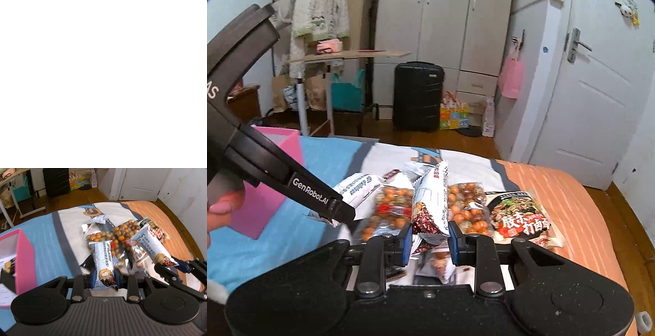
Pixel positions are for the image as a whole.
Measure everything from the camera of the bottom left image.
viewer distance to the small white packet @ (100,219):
31.5 cm.
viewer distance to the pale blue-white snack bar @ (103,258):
15.9 cm.
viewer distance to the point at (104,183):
121.2 cm.
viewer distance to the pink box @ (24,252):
19.3 cm.
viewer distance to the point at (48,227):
33.4 cm.
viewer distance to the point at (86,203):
115.9 cm.
